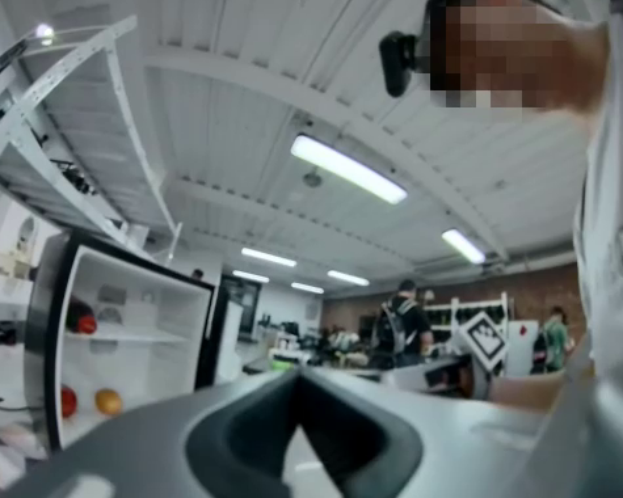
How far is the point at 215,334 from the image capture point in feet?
1.665

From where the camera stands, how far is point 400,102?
1.374m

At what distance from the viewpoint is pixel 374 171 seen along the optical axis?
1.710 m

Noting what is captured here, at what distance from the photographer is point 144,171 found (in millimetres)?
901

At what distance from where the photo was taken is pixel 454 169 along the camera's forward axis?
73.39 inches

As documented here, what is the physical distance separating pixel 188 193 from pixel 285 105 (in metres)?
2.014

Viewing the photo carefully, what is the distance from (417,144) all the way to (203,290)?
83.44 inches

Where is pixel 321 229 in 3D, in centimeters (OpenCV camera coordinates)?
(18.6, -33.7, 348.4)

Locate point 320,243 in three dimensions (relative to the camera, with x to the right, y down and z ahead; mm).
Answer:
(188, -123, 4030)

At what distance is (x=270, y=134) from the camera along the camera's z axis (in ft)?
6.132

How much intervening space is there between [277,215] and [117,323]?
114.15 inches

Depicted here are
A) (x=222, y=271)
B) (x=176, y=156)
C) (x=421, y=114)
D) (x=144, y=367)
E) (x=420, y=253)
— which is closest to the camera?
(x=144, y=367)

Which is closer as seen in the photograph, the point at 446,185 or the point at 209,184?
the point at 446,185

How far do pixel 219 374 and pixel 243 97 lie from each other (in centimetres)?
202.1

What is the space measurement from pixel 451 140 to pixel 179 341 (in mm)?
2389

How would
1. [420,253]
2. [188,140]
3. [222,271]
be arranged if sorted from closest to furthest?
[188,140] < [420,253] < [222,271]

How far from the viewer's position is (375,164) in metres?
2.055

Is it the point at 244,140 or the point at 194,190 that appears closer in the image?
the point at 244,140

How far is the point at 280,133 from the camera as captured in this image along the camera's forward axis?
1839 mm

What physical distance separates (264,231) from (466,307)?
4240mm

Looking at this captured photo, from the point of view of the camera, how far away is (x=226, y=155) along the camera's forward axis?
2163 mm

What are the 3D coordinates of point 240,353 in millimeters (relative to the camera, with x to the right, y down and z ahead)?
(-1556, 2298, 3827)

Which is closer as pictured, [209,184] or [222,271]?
[209,184]
